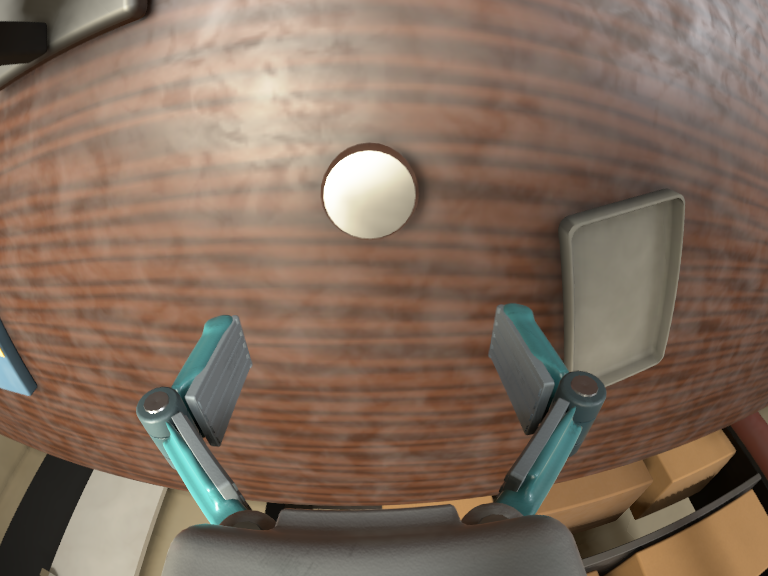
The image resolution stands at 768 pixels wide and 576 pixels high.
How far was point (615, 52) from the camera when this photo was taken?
206 millimetres

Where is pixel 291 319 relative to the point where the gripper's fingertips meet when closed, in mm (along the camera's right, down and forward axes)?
(-79, 11, 186)

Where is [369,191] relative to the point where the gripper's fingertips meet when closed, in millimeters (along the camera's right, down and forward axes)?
(-4, -85, 107)

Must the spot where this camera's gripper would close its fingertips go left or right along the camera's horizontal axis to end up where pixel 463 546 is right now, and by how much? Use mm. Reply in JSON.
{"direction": "right", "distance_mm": 18}

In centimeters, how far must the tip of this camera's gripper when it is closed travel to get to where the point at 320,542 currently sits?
9.2

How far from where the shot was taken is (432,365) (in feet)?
1.16

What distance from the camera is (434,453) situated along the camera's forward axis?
1.425 feet

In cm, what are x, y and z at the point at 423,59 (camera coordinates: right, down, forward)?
(2.8, -16.1, 21.7)

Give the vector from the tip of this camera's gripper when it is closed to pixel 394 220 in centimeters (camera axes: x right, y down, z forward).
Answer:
(1.3, -6.6, 11.8)

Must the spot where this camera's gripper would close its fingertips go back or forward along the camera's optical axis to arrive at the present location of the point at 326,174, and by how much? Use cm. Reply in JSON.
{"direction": "forward", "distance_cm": 10.2}

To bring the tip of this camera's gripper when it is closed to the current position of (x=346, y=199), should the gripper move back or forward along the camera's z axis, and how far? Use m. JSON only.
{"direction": "forward", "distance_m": 0.109}

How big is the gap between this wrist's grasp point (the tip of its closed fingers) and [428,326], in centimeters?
20.1

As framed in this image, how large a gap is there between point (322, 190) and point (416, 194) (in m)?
0.07

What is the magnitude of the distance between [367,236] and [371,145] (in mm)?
66

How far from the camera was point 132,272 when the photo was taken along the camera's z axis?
29.0cm

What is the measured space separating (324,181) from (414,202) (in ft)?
0.21

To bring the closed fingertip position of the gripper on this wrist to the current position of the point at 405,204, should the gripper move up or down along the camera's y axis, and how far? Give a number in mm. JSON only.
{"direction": "up", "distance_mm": 77}

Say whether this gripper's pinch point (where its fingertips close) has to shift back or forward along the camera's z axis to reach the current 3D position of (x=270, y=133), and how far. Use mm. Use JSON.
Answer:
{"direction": "forward", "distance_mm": 105}

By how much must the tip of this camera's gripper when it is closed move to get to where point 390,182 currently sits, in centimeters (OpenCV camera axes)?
(1.0, -9.1, 10.4)

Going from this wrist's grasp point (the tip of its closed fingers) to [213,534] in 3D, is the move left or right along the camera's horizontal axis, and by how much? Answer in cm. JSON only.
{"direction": "left", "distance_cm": 2.2}
